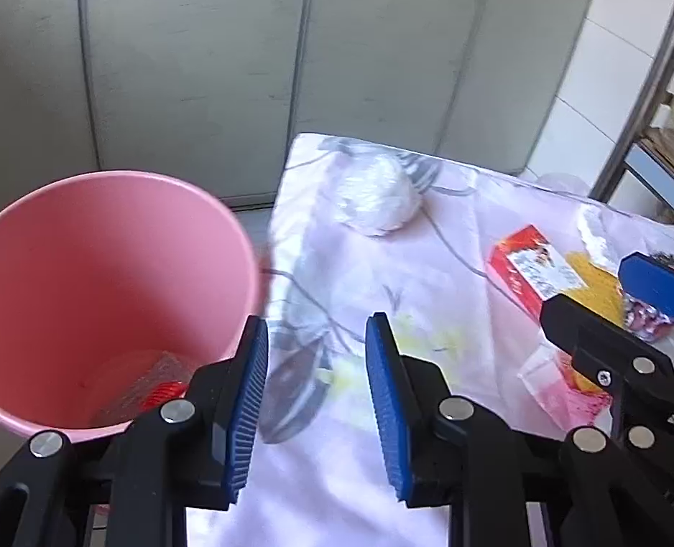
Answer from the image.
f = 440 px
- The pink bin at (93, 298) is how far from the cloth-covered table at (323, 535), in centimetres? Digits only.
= 30.9
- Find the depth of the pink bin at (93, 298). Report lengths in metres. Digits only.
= 0.377
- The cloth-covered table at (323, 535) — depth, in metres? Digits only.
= 0.188
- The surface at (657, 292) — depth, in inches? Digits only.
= 5.8
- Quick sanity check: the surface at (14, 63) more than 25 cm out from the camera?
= Yes
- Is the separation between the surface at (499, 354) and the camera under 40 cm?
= Yes
